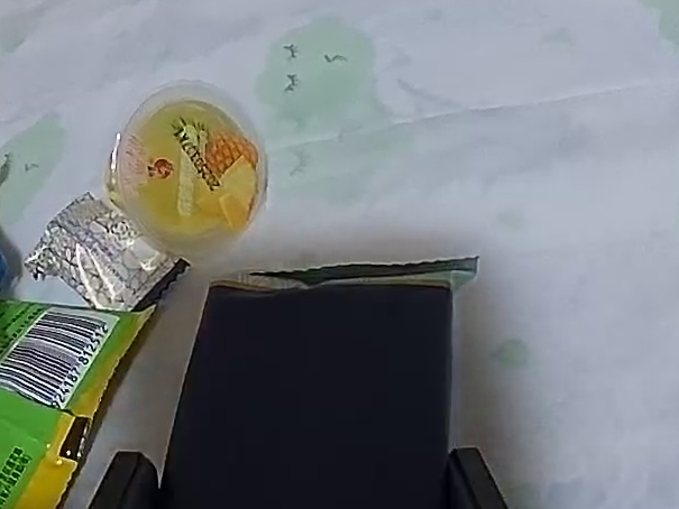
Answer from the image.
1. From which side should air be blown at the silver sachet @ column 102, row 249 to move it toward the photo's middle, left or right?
left
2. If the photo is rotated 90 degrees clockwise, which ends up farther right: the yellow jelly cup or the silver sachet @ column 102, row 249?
the yellow jelly cup
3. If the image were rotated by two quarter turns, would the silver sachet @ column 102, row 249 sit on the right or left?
right
